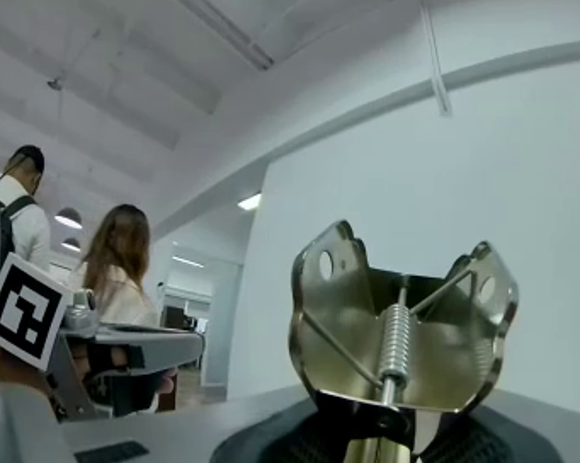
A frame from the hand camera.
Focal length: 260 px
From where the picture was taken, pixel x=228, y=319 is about 496.6 cm away.
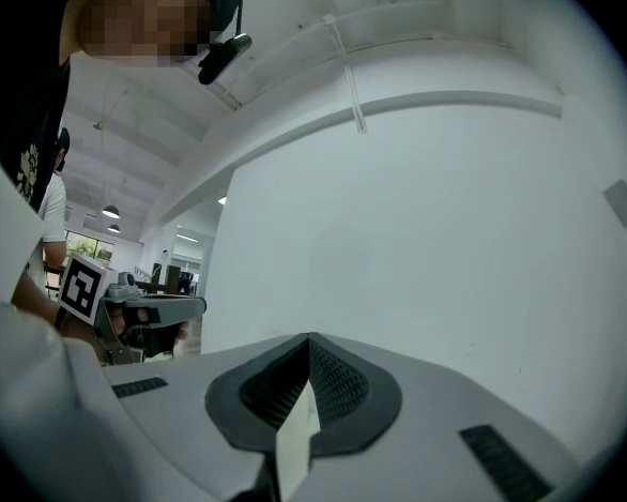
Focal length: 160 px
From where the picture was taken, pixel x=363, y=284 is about 50.8 cm away.
